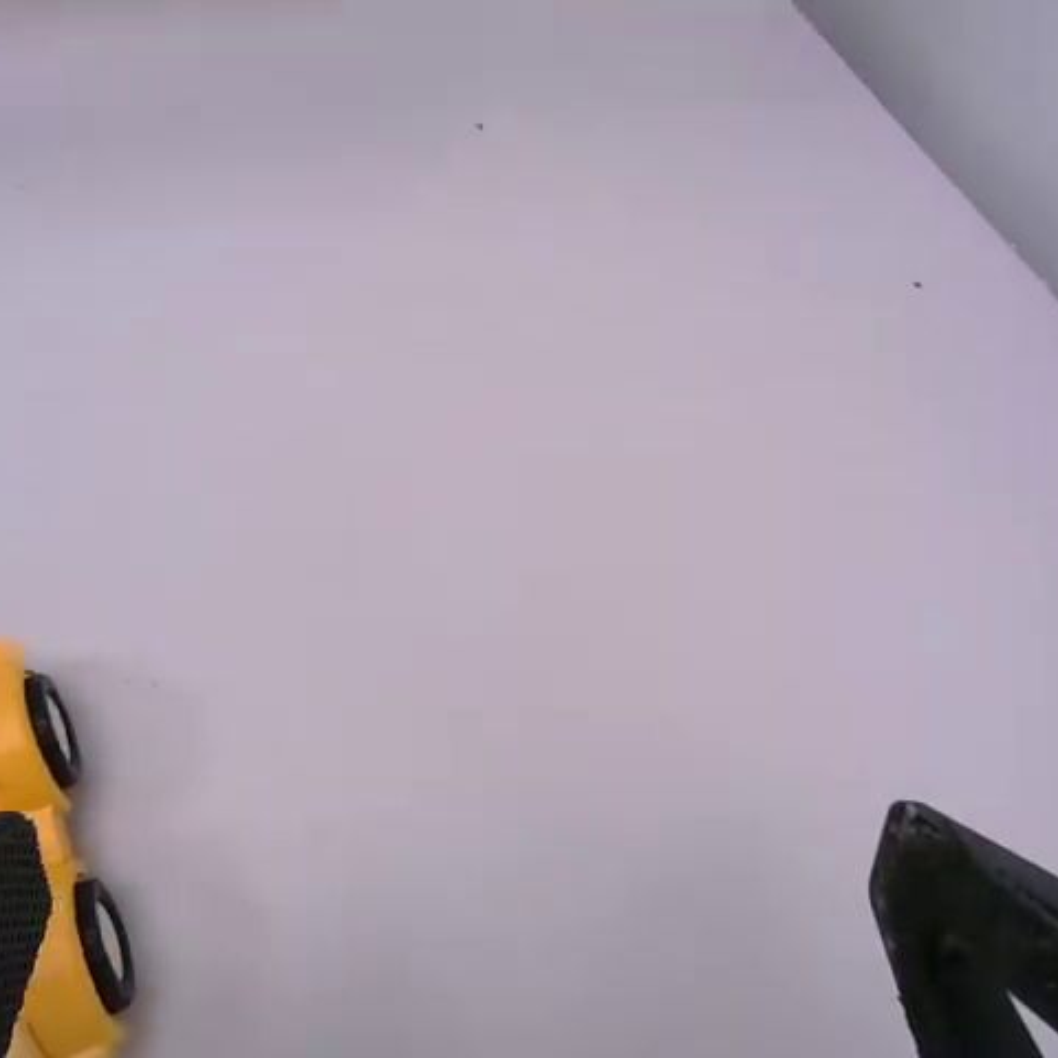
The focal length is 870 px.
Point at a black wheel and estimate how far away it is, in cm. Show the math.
Location: (98, 913)
Edge pixels: (88, 878), (121, 1011)
Apparent size = √((121 - 88)² + (1011 - 878)²) = 137 px
Physical size ≈ 2.6 cm
Depth = focal length · physical size / apparent size = 870 · 2.6 / 137 = 16.5 cm
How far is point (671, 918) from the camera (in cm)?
20.2
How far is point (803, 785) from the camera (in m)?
0.22
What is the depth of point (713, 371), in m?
0.29
